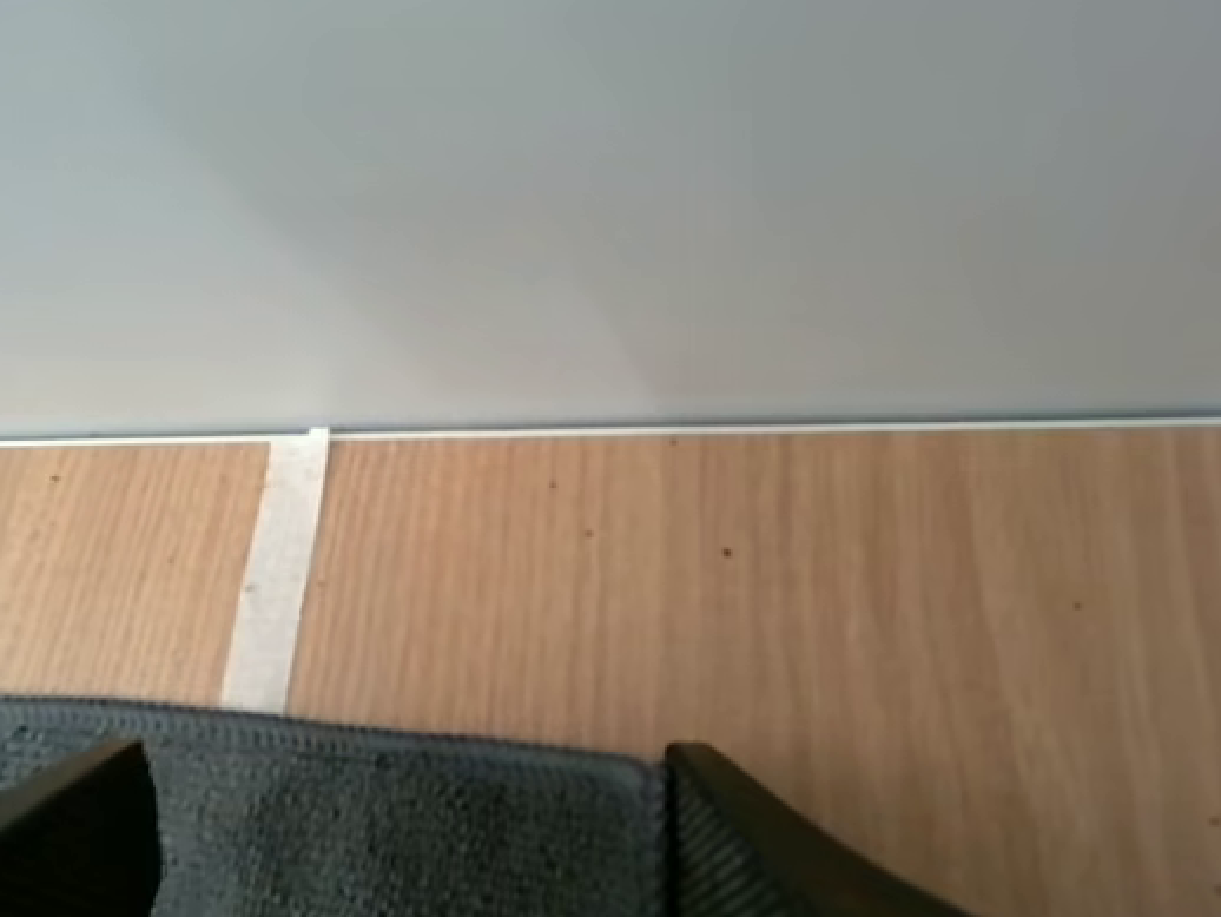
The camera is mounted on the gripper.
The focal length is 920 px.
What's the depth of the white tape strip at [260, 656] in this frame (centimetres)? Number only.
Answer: 14.7
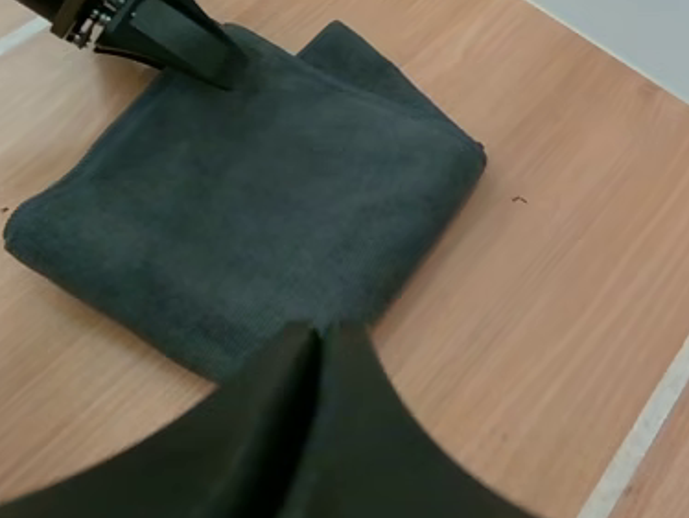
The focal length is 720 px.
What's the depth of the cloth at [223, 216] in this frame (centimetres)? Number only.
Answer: 39.3
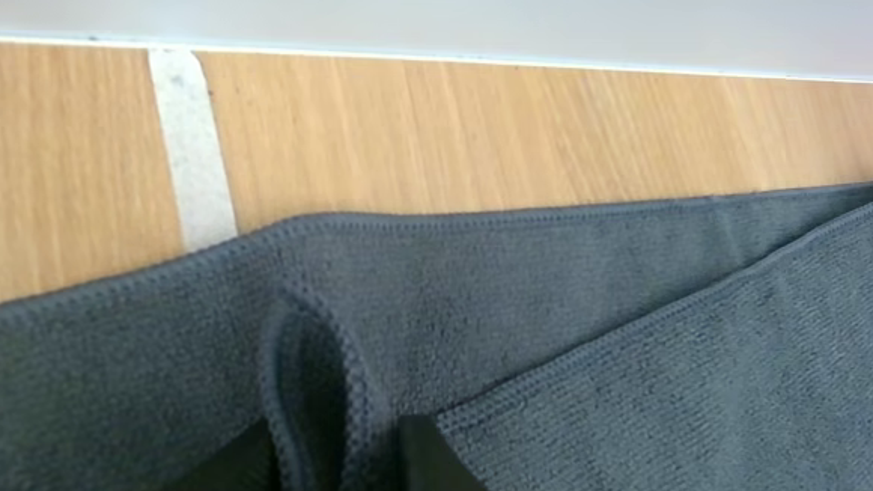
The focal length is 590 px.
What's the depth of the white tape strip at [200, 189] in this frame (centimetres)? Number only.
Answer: 13.0
